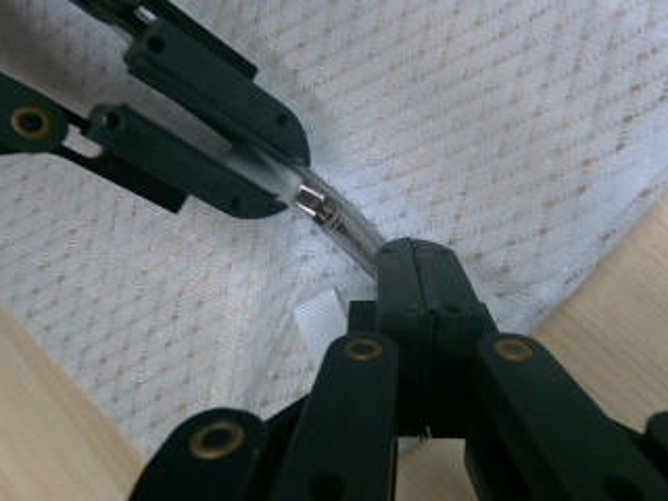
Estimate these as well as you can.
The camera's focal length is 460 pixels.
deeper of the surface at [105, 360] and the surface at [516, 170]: the surface at [105, 360]
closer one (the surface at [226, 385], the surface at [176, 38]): the surface at [176, 38]
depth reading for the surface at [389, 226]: 110 mm
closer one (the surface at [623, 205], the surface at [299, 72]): the surface at [623, 205]
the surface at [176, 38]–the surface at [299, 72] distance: 40 mm
